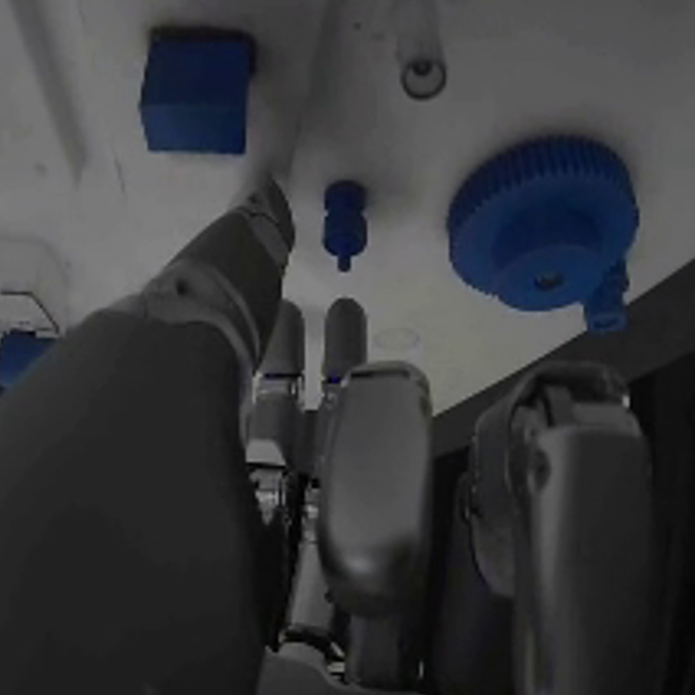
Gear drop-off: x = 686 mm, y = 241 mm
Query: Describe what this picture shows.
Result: A dark robotic hand reaches over a pale surface with several blue parts on it, including a block, a small peg-like piece and a large toothed gear.
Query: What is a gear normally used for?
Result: Passing on turning motion
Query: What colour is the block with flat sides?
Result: The block is blue.
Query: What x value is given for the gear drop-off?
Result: The x value for the gear drop-off is 686 mm.
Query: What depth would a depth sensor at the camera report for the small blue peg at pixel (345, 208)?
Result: 13 centimeters.
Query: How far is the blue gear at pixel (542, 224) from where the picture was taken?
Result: 13 centimeters.
